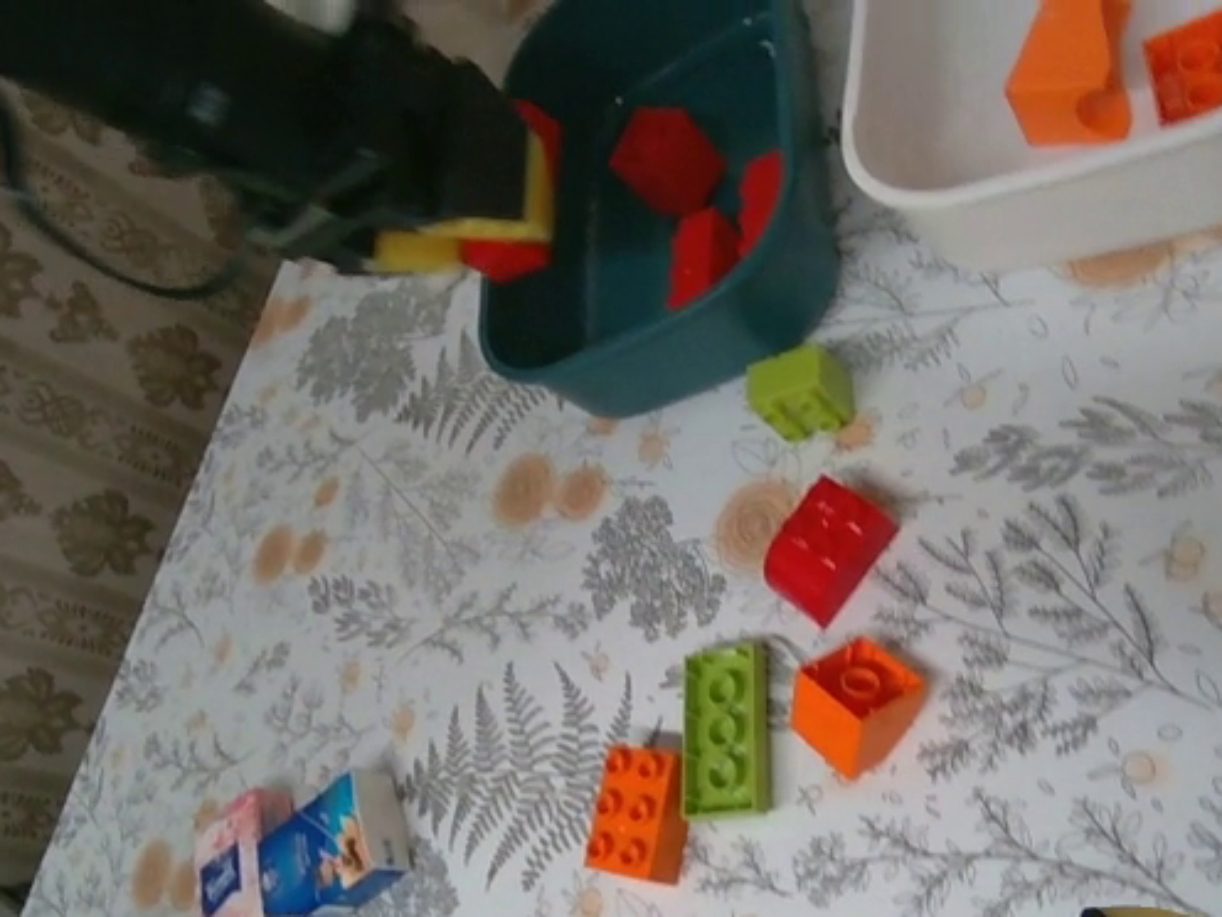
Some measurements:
If the camera pans right, does the light green lego at (799,388) leave the frame earlier or later than whatever is at the centre right now?
=> later
If you pan a magnifier downward starting at the photo's top edge, which of the green brick at (723,679) or the light green lego at (799,388) does it pass over first?
=> the light green lego
To slide the light green lego at (799,388) away from the centre of the photo, which side of it should I push, right or left?
=> left
Does a leftward nudge carry the white container at (937,149) away from the centre or toward the centre of the image?
=> toward the centre
